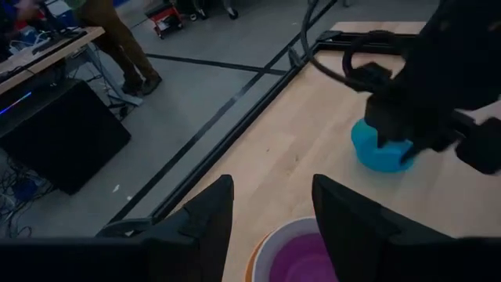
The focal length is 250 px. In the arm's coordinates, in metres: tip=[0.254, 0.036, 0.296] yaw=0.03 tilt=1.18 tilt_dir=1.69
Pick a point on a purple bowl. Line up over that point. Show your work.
Purple bowl: at (301, 258)
Where the gripper would land: below the picture
Gap right in the picture ≈ -0.004 m
Gap up in the picture ≈ 0.076 m
Picture right, in the arm's axes = (cos(yaw), sin(yaw)) = (cos(0.03), sin(0.03)) = (1.000, 0.030)
Picture up, in the arm's axes = (-sin(yaw), cos(yaw)) = (-0.030, 1.000)
Move = gap right × picture right + gap up × picture up = -0.004 × (1.000, 0.030) + 0.076 × (-0.030, 1.000) = (-0.006, 0.076) m
Goal = tip + move = (0.254, 0.036) + (-0.006, 0.076) = (0.248, 0.112) m
Distance to move = √((-0.006)² + 0.076²) = 0.076 m
Already lined up (within 0.02 m)? 0.076 ≥ 0.02, so no
